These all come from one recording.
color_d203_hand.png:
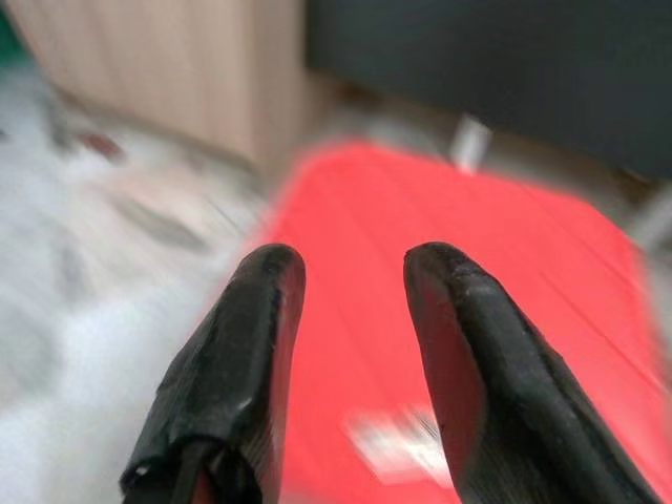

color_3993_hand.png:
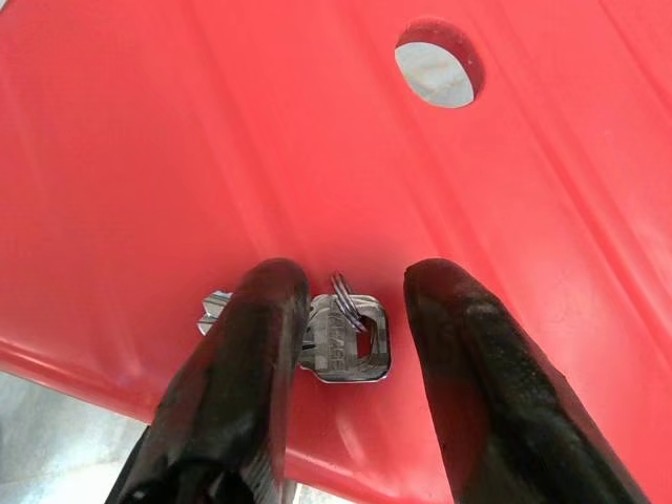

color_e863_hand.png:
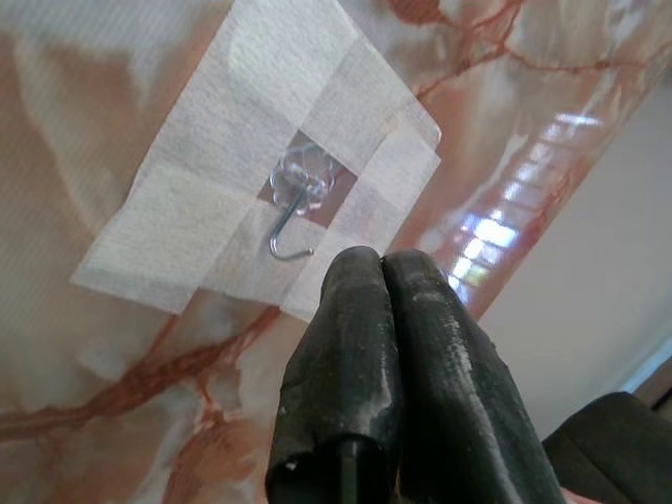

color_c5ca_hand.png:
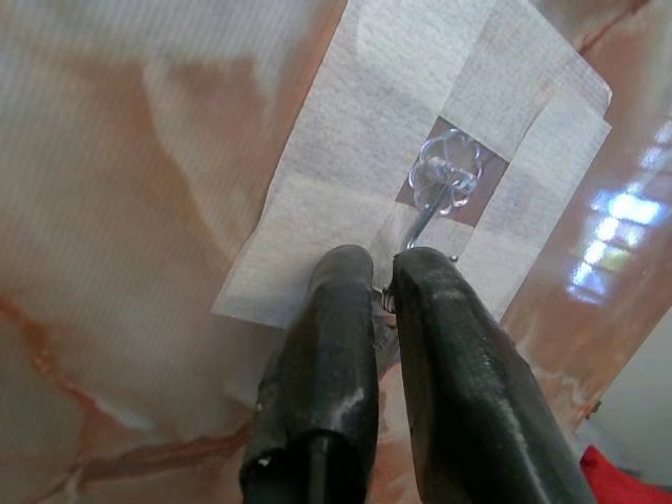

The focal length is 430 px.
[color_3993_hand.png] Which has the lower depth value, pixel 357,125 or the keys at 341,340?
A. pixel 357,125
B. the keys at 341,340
B.

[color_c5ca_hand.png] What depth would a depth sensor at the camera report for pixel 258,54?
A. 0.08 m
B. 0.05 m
A.

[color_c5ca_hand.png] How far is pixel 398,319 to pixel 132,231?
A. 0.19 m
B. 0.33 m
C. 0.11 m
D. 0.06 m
D.

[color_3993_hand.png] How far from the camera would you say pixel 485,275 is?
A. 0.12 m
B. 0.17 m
A.

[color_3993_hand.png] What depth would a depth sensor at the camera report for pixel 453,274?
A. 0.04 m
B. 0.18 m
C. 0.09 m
C.

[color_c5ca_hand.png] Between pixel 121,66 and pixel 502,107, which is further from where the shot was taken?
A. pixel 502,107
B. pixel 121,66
A.

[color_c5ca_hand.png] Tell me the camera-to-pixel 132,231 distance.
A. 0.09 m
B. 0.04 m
A.

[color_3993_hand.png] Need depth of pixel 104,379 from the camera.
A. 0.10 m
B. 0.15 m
A.

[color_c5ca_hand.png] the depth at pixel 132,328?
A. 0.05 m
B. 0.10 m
B.

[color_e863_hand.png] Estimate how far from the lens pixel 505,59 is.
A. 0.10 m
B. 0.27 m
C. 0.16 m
C.

